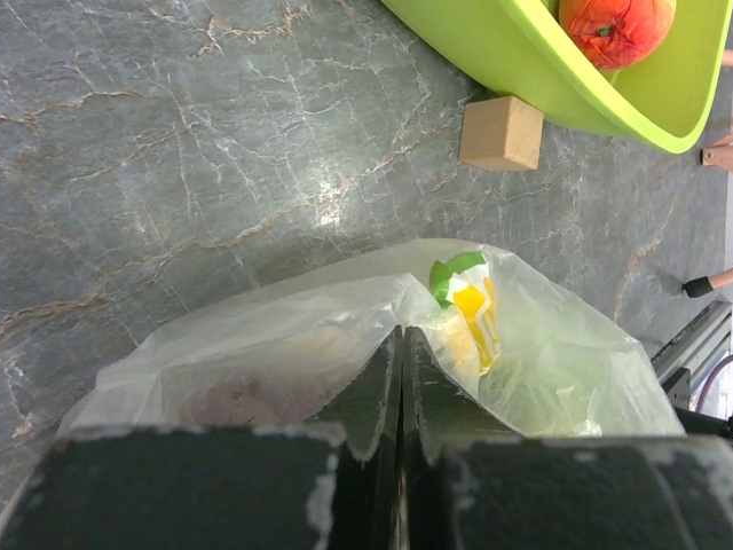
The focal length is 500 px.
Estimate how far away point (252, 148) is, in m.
0.181
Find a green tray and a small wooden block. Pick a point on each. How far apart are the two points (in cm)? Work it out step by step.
Green tray: pixel (512, 57), depth ≈ 19.8 cm
Small wooden block: pixel (503, 132), depth ≈ 24.0 cm
Gap across the image ≈ 1.8 cm
Depth gap = 24.0 − 19.8 = 4.2 cm
Straight-line distance = √(gap across the image² + depth gap²) = √(1.8² + 4.2²) = 4.6 cm
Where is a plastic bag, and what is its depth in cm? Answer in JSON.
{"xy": [294, 327], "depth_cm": 16.3}
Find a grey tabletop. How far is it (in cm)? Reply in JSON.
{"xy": [88, 149], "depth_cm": 14.6}
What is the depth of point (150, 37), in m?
0.154
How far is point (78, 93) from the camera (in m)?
0.142
